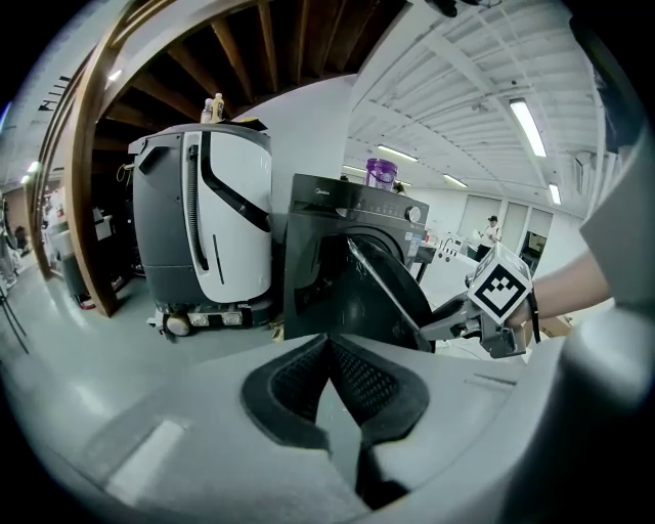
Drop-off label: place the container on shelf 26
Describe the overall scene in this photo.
A fisheye view shows a large indoor space with a smooth grey floor, a white ceiling and exposed wooden beams. A dark washing machine with its round door open stands beside a bulky grey-and-white machine on wheels. On the right, an arm reaches in with a gripper that carries a black-and-white marker, and black gripper fingers fill the foreground.
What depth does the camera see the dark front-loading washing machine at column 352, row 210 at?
About 53.0 cm
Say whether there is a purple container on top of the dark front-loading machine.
Yes, there is.
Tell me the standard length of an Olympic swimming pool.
50 metres
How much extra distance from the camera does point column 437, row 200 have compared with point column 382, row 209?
About 456.4 cm
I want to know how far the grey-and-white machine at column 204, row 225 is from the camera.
About 52.3 cm
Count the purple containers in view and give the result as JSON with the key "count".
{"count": 1}
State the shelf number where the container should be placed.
The container should be placed on shelf 26.
